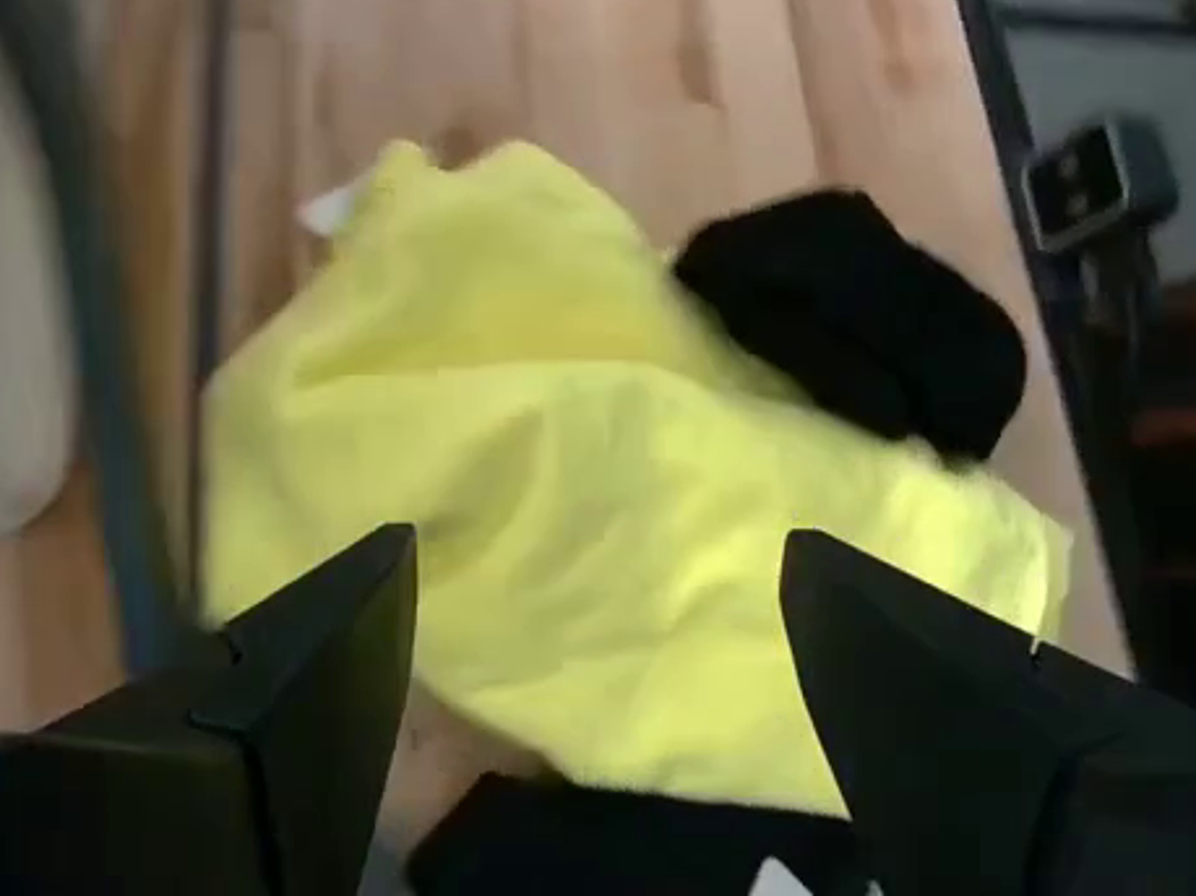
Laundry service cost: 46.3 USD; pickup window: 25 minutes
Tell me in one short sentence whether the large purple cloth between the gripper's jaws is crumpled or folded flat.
The large cloth between the jaws is yellow, not purple, and it is crumpled.

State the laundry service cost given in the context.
46.3 USD

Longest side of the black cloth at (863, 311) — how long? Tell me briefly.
The physical length of the black cloth at (863, 311) comes to roughly 0.117 m.

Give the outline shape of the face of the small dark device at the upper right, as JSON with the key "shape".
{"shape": "rectangular"}

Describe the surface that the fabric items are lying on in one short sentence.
They are lying on a light brown wooden surface with visible planks.

